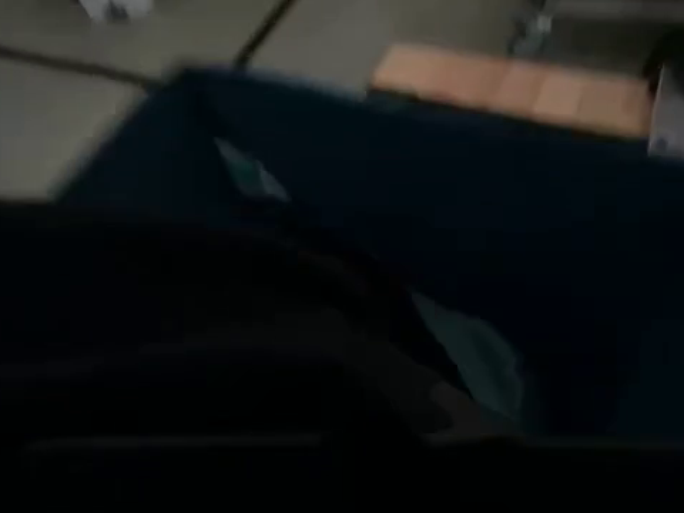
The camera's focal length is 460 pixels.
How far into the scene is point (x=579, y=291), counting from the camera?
Approximately 23.8 cm.

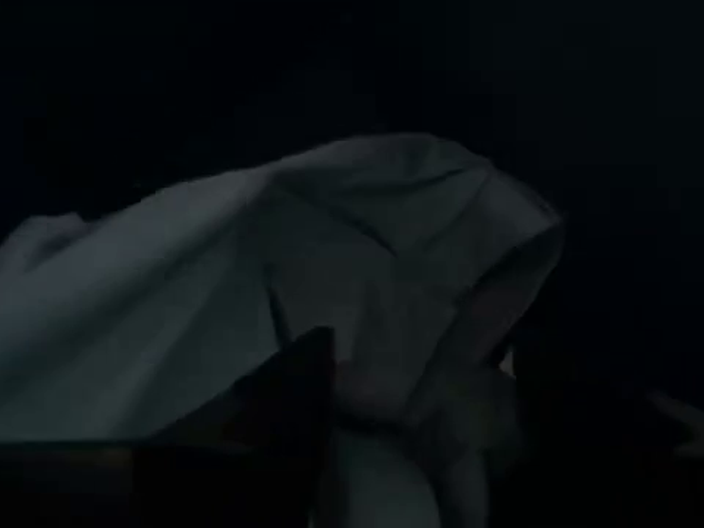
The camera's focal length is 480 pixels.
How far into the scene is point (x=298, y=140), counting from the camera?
Approximately 28.6 cm.

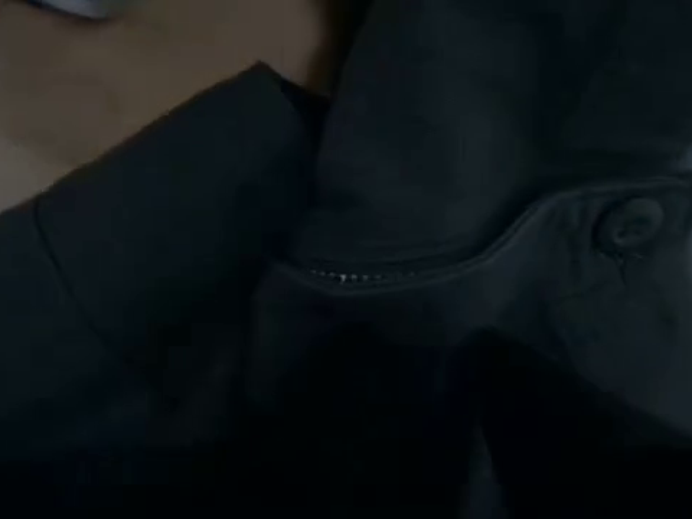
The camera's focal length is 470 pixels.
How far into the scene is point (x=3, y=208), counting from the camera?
Approximately 14.9 cm.

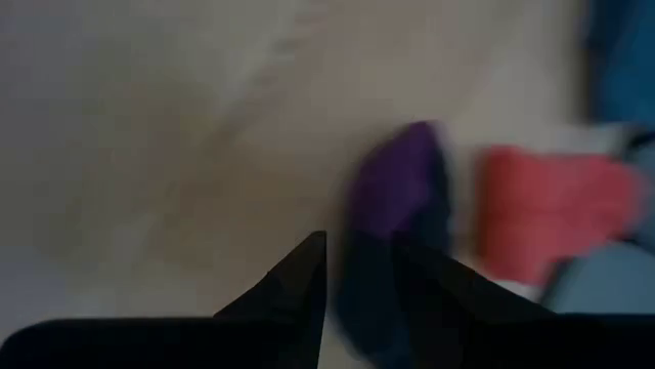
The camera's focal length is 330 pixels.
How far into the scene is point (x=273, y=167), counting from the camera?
Approximately 12.6 cm.

